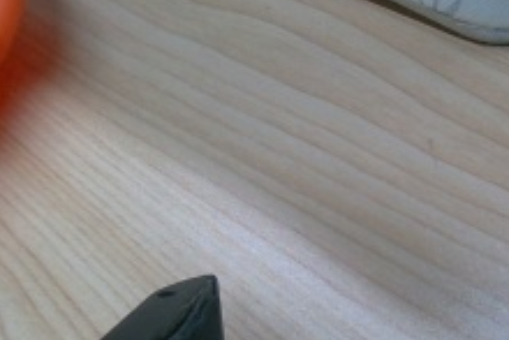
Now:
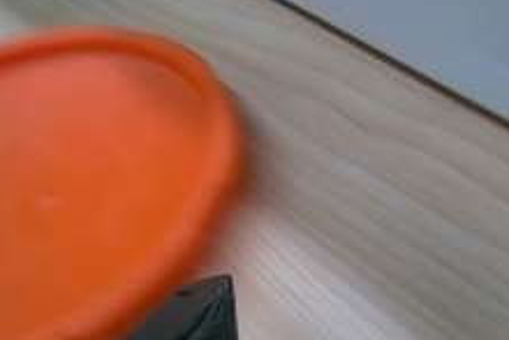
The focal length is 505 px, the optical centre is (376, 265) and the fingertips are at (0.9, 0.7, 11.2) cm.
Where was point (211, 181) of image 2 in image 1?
out of view
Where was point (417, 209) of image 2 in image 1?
[253, 75]
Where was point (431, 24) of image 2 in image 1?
out of view
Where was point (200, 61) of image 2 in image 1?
out of view
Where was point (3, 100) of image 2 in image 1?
out of view
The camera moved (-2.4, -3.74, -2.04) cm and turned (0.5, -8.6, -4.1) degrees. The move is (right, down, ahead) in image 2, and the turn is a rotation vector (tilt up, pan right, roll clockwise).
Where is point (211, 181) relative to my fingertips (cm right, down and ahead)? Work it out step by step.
Same point in image 1: out of view, so can't triangulate
Estimated depth ≈ 16.4 cm
Right of the camera = (x − centre x) × depth ÷ focal length = (211 − 376) × 16.4 ÷ 505 = -5.4 cm
Down from the camera = (y − centre y) × depth ÷ focal length = (181 − 265) × 16.4 ÷ 505 = -2.7 cm
From the fingertips = (right, down, depth) − fingertips = (-5.4, -2.7, 16.4) − (0.9, 0.7, 11.2) = (-6.3, -3.4, 5.2) cm
Between the fingers? no
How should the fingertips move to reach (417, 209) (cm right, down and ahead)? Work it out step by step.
Same point in image 1: (253, 75)
Lens distortion: small
Without the rotation = (253, 75) rotated by (-0.5, 8.6, 4.1) degrees = (344, 79)
Parallax in y = 79 − 209 = -130 px
Pixels from centre = 79 − 265 = -186 px
Depth = (focal length × move down − pixels from centre × move ahead) ÷ parallax = (505 × (-3.74) − (-186) × (-2.04)) ÷ (-130) = (-1888.7 − 379.44) ÷ (-130) = -2268.14 ÷ (-130) = 17.4 cm
Right of the camera = (x − centre x) × depth ÷ focal length = (417 − 376) × 17.4 ÷ 505 = 1.4 cm
Down from the camera = (y − centre y) × depth ÷ focal length = (209 − 265) × 17.4 ÷ 505 = -1.9 cm
From the fingertips = (right, down, depth) − fingertips = (1.4, -1.9, 17.4) − (0.9, 0.7, 11.2) = (0.5, -2.6, 6.2) cm
Between the fingers? no
